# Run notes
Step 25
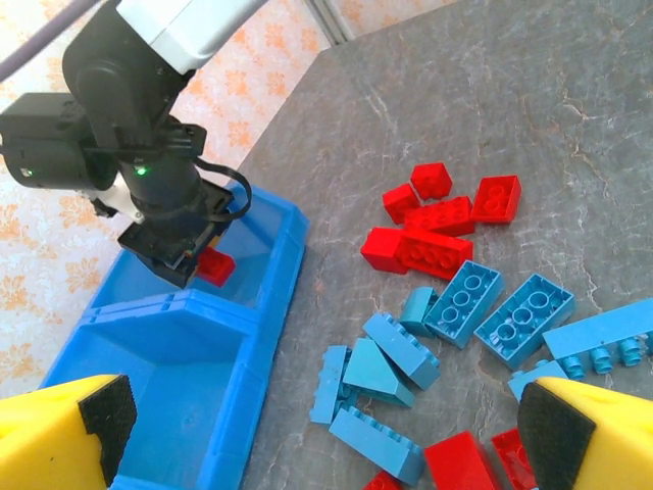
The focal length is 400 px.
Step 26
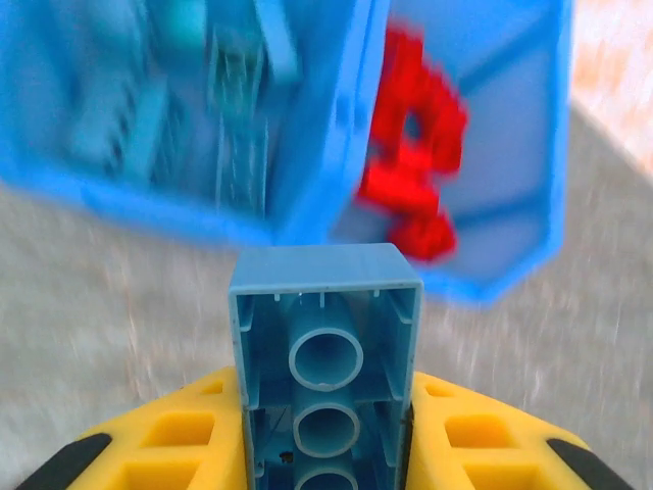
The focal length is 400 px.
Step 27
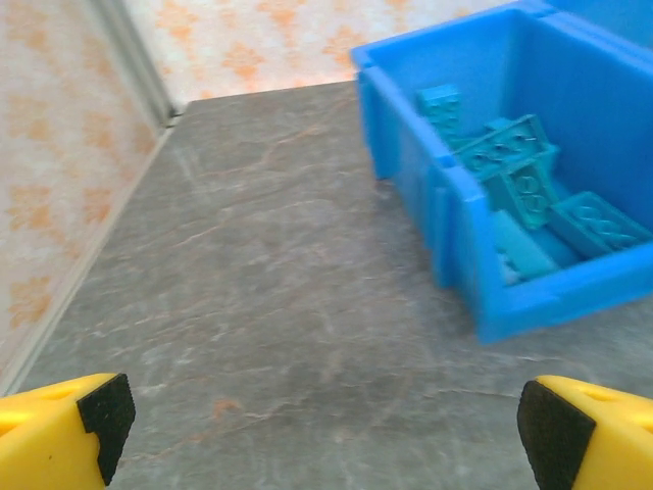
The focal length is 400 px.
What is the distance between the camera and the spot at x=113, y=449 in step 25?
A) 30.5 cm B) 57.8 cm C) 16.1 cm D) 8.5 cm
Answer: D) 8.5 cm
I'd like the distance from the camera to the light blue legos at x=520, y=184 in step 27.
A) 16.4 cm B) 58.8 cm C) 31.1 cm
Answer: C) 31.1 cm
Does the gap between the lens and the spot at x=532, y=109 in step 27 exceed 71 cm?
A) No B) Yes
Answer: A) No
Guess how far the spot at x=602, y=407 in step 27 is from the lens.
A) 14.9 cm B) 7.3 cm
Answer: B) 7.3 cm
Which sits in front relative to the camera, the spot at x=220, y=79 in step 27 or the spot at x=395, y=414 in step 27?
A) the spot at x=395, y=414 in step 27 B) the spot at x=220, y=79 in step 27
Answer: A) the spot at x=395, y=414 in step 27
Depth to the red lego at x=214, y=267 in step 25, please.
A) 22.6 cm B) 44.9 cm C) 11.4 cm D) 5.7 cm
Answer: B) 44.9 cm
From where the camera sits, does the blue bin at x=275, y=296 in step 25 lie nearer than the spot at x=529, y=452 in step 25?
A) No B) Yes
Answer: A) No
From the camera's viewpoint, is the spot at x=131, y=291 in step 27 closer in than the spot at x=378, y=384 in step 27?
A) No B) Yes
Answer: A) No
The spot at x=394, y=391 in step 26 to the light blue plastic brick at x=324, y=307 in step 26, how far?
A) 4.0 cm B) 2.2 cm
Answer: B) 2.2 cm
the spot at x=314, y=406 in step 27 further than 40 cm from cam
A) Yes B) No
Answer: B) No
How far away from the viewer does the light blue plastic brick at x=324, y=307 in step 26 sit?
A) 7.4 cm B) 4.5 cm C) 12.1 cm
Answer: A) 7.4 cm
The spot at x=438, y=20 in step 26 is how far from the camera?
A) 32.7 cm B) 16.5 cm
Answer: A) 32.7 cm
